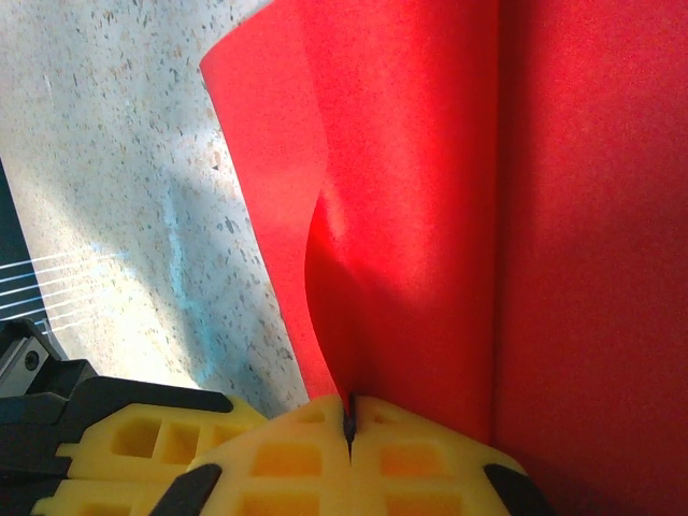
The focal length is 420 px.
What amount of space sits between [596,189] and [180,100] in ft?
0.36

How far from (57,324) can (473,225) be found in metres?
0.58

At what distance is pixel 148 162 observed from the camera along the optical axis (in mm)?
149

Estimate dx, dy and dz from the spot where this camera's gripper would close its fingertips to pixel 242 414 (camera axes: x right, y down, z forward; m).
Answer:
(-0.029, 0.007, 0.021)

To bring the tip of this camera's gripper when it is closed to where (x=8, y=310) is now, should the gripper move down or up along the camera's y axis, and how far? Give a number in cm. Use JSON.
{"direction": "down", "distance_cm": 3.1}

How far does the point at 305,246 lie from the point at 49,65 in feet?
0.70

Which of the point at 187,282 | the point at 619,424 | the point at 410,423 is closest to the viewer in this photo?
the point at 619,424

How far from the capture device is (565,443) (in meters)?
0.06

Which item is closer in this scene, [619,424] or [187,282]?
[619,424]

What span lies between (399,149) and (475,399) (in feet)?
0.14

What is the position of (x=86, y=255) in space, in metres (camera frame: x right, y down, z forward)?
(-0.168, -0.005, 0.271)

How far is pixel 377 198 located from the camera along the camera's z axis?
7.0cm

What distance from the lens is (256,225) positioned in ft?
0.34

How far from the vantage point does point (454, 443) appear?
0.224 ft

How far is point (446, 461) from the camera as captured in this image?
65 millimetres

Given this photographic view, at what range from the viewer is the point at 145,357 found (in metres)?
0.23

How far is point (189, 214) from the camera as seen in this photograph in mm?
135

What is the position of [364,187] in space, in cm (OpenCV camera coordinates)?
(0.3, -1.3, 7.1)

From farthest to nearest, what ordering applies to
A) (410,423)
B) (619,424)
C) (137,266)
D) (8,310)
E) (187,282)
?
(8,310) → (137,266) → (187,282) → (410,423) → (619,424)

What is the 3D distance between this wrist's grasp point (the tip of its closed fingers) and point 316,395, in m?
0.01

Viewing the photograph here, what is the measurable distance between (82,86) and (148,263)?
0.09m

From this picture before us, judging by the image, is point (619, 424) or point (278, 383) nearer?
point (619, 424)

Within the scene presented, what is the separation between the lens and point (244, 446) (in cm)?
6.8

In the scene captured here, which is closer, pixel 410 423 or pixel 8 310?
pixel 410 423

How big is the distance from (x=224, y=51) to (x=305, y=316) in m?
0.06

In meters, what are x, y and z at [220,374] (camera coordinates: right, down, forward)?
(-0.045, 0.041, 0.152)

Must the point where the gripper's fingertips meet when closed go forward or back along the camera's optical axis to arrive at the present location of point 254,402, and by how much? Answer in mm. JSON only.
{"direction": "forward", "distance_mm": 44}
